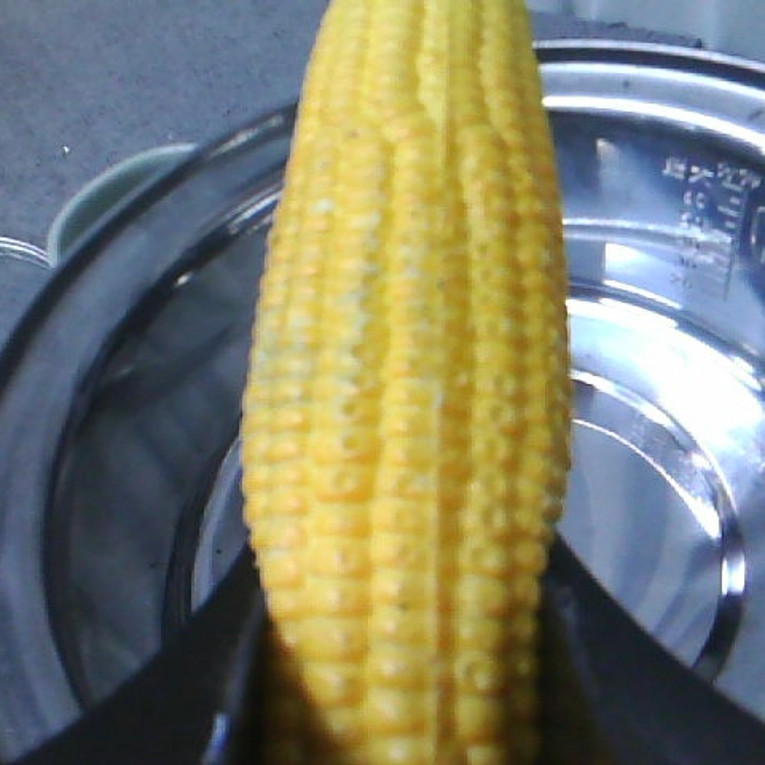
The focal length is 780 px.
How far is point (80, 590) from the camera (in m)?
0.173
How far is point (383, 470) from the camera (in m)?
0.082
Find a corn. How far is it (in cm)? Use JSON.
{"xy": [410, 397], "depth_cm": 8.4}
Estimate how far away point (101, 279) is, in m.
0.211
